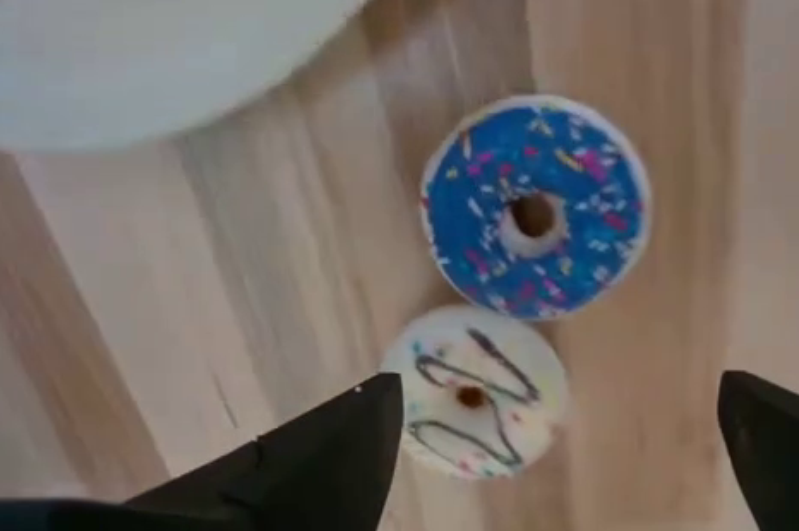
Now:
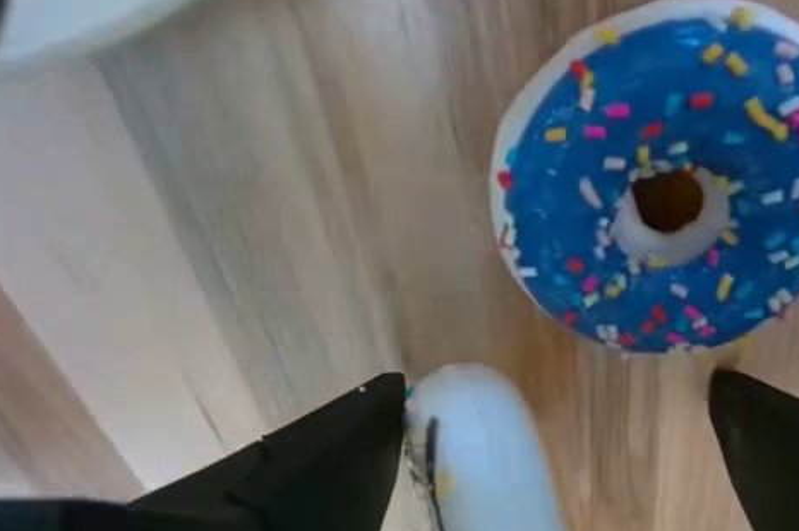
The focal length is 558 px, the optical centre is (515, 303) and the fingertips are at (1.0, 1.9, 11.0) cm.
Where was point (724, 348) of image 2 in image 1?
[582, 312]
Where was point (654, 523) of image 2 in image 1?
[571, 481]
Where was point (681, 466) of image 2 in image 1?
[584, 416]
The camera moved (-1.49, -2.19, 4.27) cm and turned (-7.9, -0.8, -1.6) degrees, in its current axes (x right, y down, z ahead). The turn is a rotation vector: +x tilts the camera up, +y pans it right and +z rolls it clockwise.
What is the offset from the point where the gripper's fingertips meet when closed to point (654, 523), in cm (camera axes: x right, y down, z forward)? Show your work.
In image 1: (571, 481)
Lens distortion: small
Corrected for the turn = (571, 481) rotated by (7.9, 0.8, 1.6) degrees = (573, 401)
Shift in y = 401 - 523 = -122 px
Pixels from centre = 401 - 303 = 98 px
Depth = (focal length * move down - pixels from centre * move ahead) / shift = (558 * (-2.19) - 98 * 4.27) / (-122) = (-1222.02 - 418.46) / (-122) = -1640.48 / (-122) = 13.4 cm
Right of the camera = (x - centre x) * depth / focal length = (654 - 515) * 13.4 / 558 = 3.3 cm
Down from the camera = (y - centre y) * depth / focal length = (523 - 303) * 13.4 / 558 = 5.3 cm
Offset = (right, down, depth) - fingertips = (3.3, 5.3, 13.4) - (1.0, 1.9, 11.0) = (2.3, 3.4, 2.4) cm
Between the fingers? no
